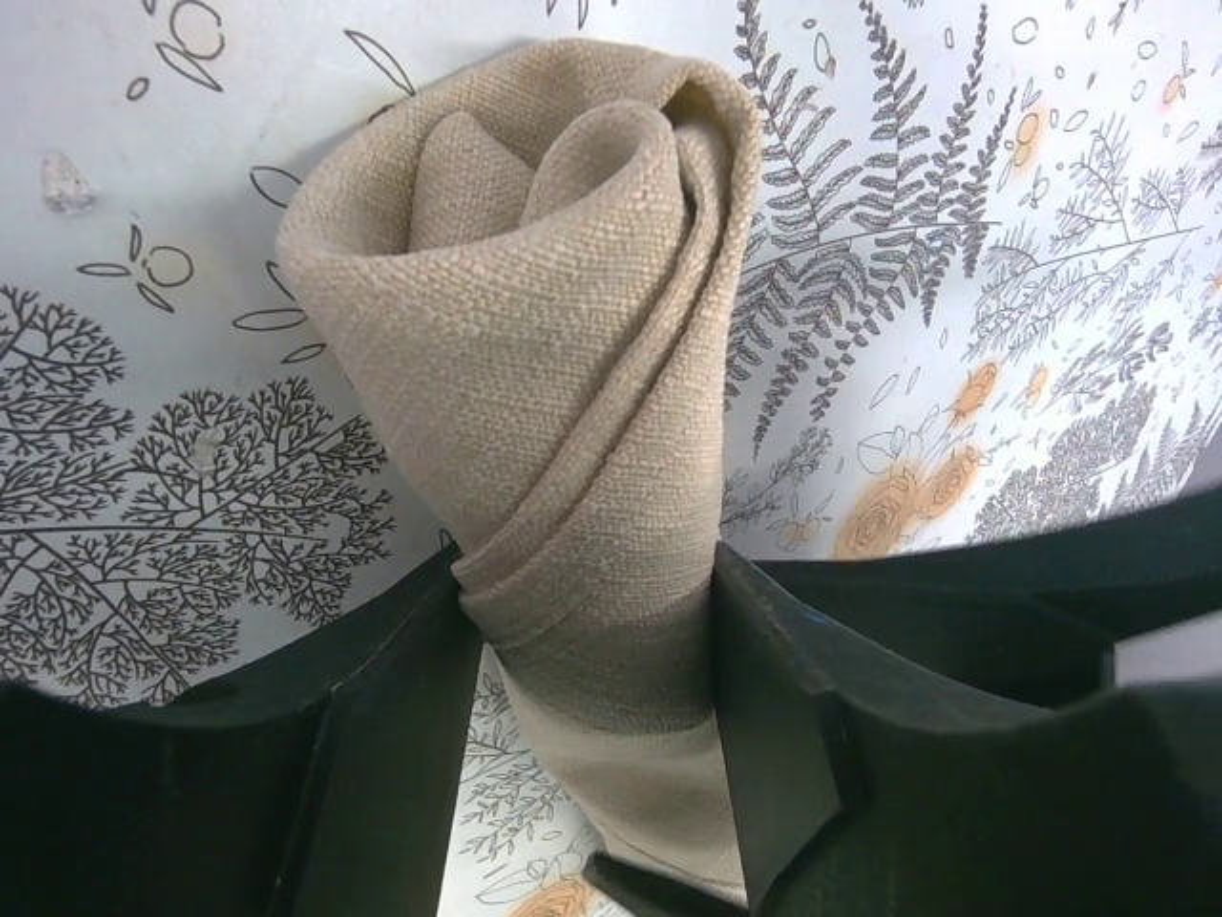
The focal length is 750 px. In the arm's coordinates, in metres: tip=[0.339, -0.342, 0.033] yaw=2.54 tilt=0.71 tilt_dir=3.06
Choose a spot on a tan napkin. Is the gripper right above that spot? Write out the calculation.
Tan napkin: at (510, 258)
Where the gripper would land: (589, 555)
Gap right in the picture ~ -0.025 m
Gap up in the picture ~ 0.068 m
Picture right, in the arm's axes = (cos(yaw), sin(yaw)) = (cos(2.54), sin(2.54)) = (-0.824, 0.566)
Picture up, in the arm's axes = (-sin(yaw), cos(yaw)) = (-0.566, -0.824)
Move = gap right * picture right + gap up * picture up = -0.025 * (-0.824, 0.566) + 0.068 * (-0.566, -0.824) = (-0.018, -0.070) m
Goal = tip + move = (0.339, -0.342) + (-0.018, -0.070) = (0.321, -0.412) m
Length of the move = sqrt((-0.018)**2 + (-0.070)**2) = 0.072 m
Lined up (within 0.02 m)? 0.072 >= 0.02, so no
